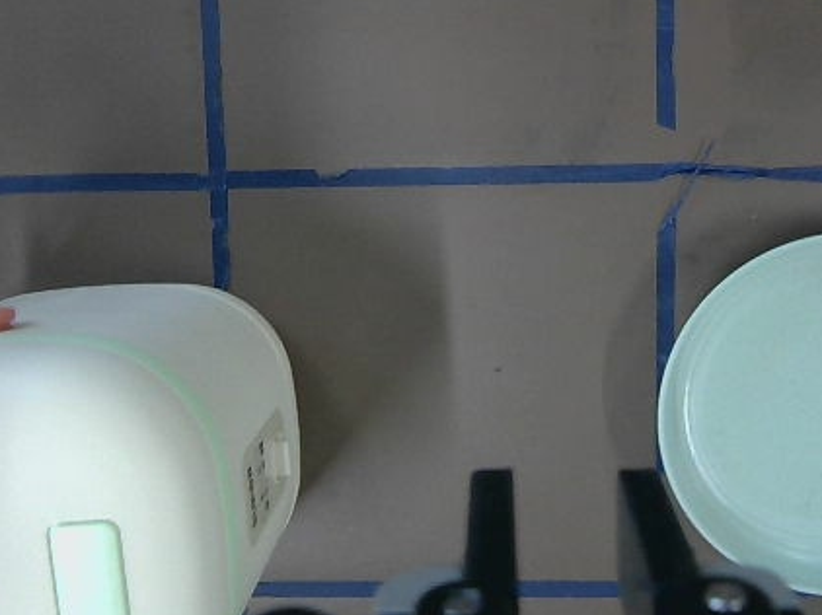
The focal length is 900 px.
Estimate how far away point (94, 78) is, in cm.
48.7
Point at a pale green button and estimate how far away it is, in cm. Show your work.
Pixel: (88, 561)
Endpoints: (56, 584), (123, 576)
Span in the image = √((123 − 56)² + (584 − 576)²) = 67 px
Physical span ≈ 2.5 cm
Depth = focal length × physical span ÷ span in the image = 900 × 2.5 ÷ 67 = 33.6 cm
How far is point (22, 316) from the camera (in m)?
0.40
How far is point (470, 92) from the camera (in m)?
0.48
